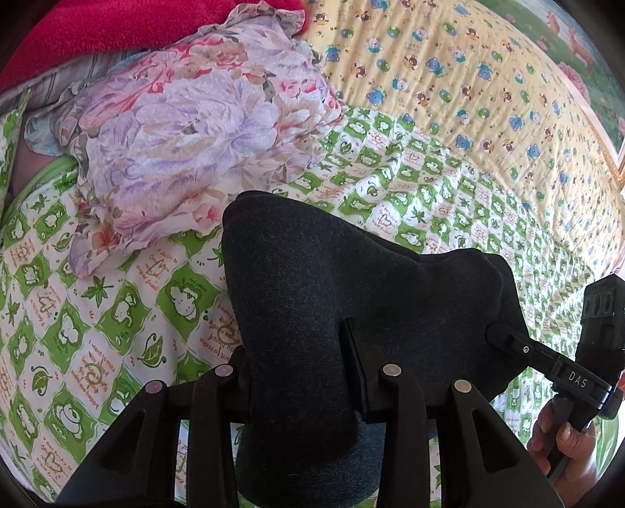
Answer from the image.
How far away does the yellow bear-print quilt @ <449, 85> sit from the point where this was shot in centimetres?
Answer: about 30.6 centimetres
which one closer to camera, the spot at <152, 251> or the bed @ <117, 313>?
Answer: the bed @ <117, 313>
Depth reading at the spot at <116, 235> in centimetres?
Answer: about 15.9 centimetres
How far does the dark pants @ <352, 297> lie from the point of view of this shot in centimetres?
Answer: about 12.8 centimetres
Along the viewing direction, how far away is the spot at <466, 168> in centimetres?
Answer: about 37.4 centimetres
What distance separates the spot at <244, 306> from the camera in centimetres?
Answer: about 9.9 centimetres
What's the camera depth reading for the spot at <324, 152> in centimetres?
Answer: about 33.0 centimetres
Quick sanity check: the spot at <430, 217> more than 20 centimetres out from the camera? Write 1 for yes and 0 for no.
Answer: 1
